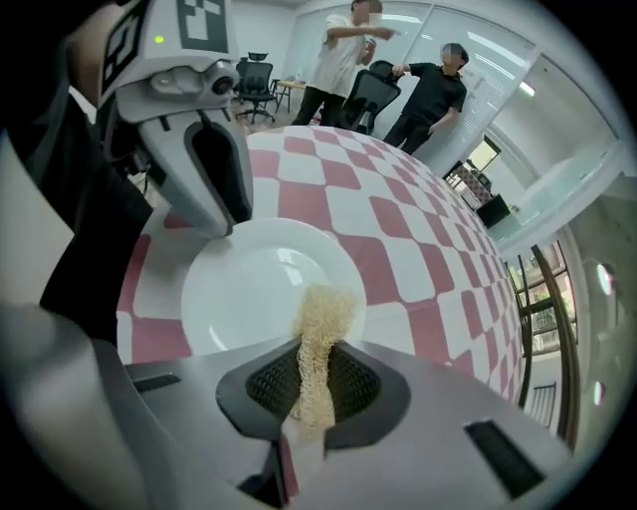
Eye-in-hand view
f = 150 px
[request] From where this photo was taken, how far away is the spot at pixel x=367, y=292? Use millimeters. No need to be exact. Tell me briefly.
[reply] 145 mm, roughly.
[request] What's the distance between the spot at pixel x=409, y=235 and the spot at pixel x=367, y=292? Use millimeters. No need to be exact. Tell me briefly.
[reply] ~130 mm
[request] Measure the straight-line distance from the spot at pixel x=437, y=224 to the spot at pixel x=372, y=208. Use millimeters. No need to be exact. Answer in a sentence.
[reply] It comes to 171 mm.
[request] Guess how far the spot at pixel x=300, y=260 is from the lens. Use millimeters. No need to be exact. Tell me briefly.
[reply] Somewhere near 138 mm.
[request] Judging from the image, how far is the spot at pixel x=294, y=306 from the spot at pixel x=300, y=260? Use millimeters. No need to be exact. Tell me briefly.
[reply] Somewhere around 42 mm.
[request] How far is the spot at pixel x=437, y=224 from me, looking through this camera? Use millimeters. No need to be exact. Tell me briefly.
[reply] About 262 mm.
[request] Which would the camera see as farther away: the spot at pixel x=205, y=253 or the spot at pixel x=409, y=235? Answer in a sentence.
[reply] My answer is the spot at pixel x=409, y=235.
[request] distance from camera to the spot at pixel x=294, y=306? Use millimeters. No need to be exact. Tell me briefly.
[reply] Maybe 120 mm.
